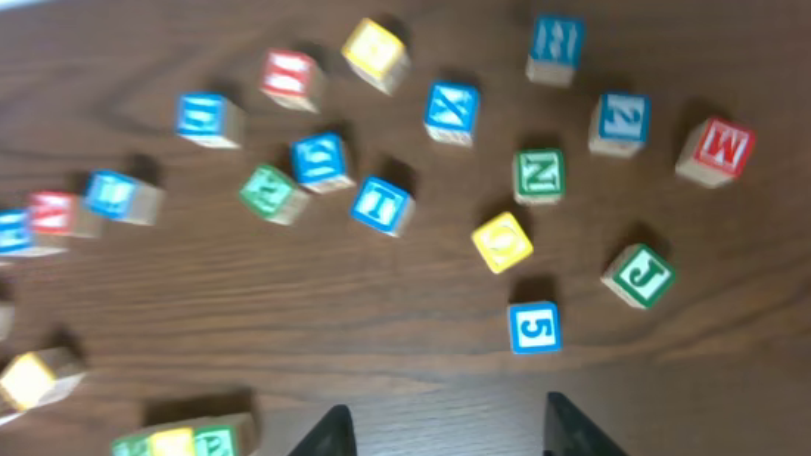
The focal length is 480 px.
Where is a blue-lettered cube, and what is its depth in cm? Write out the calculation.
Pixel: (382, 208)
Edge pixels: (359, 194), (407, 218)
Span in pixels = √((407 − 359)² + (218 − 194)²) = 54 px
Physical span ≈ 3.6 cm
Depth = focal length × physical span / span in pixels = 480 × 3.6 / 54 = 32.0 cm
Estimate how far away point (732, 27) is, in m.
0.33
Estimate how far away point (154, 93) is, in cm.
37.4
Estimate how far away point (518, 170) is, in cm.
31.0
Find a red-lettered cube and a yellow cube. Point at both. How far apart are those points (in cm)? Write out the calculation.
Red-lettered cube: pixel (294, 78), depth ≈ 33.0 cm
Yellow cube: pixel (500, 238), depth ≈ 31.0 cm
Difference in the image plane ≈ 17.9 cm
Depth difference = 33.0 − 31.0 = 2.0 cm
Distance = √(difference in the image plane² + depth difference²) = √(17.9² + 2.0²) = 18.0 cm
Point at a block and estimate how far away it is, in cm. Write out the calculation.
Pixel: (720, 146)
Edge pixels: (702, 185), (729, 123)
Span in pixels = √((729 − 702)² + (185 − 123)²) = 68 px
Physical span ≈ 4.2 cm
Depth = focal length × physical span / span in pixels = 480 × 4.2 / 68 = 29.6 cm
